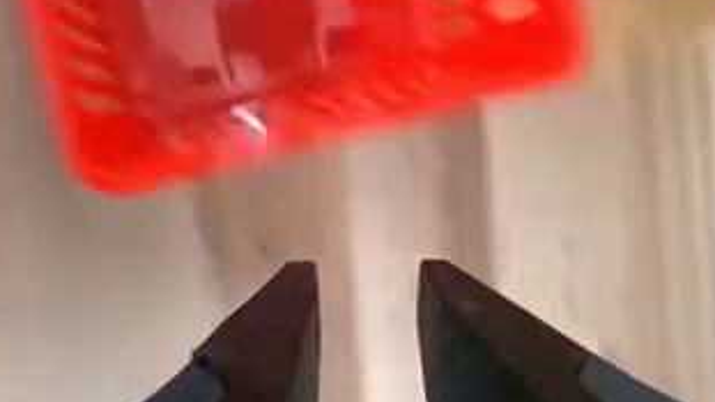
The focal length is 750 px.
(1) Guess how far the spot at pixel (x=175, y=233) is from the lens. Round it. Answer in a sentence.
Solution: The camera is 8 in from the spot at pixel (x=175, y=233).
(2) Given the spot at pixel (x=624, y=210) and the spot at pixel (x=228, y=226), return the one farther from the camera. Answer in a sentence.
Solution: It's the spot at pixel (x=624, y=210).
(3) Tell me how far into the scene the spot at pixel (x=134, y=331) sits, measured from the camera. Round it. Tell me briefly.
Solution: Estimated at 8 in.
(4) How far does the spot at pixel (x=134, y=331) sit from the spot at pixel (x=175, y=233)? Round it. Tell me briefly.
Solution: 1 in or so.
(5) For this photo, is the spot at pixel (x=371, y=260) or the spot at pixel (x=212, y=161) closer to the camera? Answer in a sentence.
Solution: The spot at pixel (x=212, y=161) is closer to the camera.
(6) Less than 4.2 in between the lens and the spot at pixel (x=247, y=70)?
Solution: no
